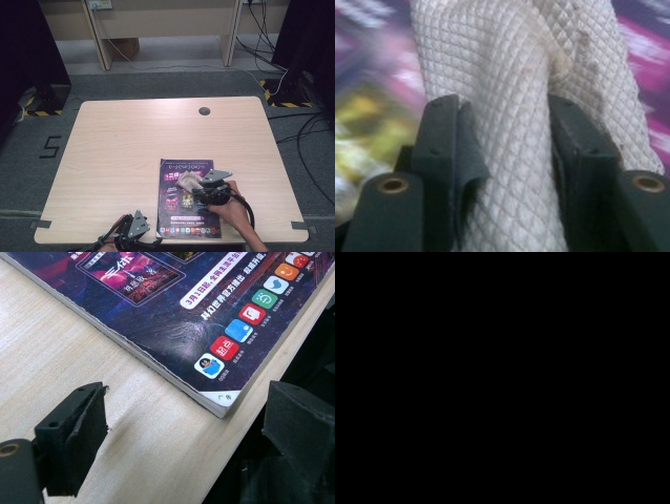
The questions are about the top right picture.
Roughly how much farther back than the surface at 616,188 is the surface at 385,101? About 4.9cm.
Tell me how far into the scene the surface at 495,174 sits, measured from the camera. About 7.6cm.
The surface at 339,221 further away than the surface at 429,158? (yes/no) Yes.
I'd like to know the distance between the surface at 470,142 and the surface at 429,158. About 1.6cm.
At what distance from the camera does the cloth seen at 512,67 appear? About 8.7cm.
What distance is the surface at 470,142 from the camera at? About 8.3cm.
